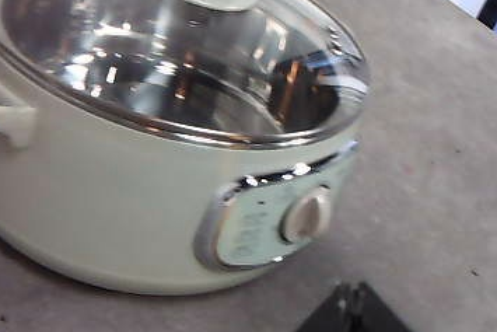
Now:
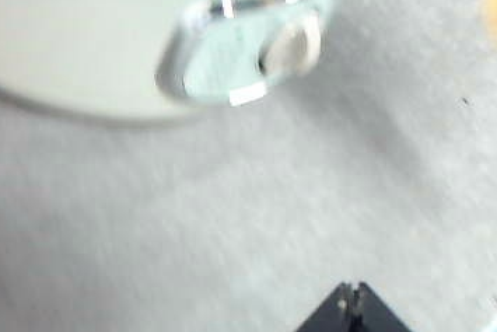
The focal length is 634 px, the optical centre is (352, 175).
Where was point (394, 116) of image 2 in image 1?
[408, 289]
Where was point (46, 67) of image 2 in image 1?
[104, 245]
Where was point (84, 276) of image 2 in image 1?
out of view
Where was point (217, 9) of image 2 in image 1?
[242, 182]
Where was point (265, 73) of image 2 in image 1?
[286, 242]
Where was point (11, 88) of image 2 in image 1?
[73, 268]
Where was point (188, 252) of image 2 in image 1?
out of view
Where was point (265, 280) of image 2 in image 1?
out of view
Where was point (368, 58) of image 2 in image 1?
[380, 240]
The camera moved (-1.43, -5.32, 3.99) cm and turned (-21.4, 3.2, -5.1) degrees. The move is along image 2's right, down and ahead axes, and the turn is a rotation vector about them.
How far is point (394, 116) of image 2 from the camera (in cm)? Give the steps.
In image 1: (408, 289)
Lens distortion: small
Corrected for the turn = (408, 289) rotated by (21.4, -3.2, 5.1) degrees = (372, 53)
Disparity in y = 53 - 116 = -63 px
Pixels from centre = 53 - 175 = -122 px
Depth = (focal length * move down - pixels from centre * move ahead) / disparity = (634 * (-5.32) - (-122) * 3.99) / (-63) = (-3372.88 - (-486.78)) / (-63) = -2886.1 / (-63) = 45.8 cm
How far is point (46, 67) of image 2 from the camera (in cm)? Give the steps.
In image 1: (104, 245)
Lens distortion: small
Corrected for the turn = (104, 245) rotated by (21.4, -3.2, 5.1) degrees = (57, -23)
Disparity in y = -23 - 67 = -90 px
Pixels from centre = -23 - 175 = -198 px
Depth = (focal length * move down - pixels from centre * move ahead) / disparity = (634 * (-5.32) - (-198) * 3.99) / (-90) = (-3372.88 - (-790.02)) / (-90) = -2582.86 / (-90) = 28.7 cm
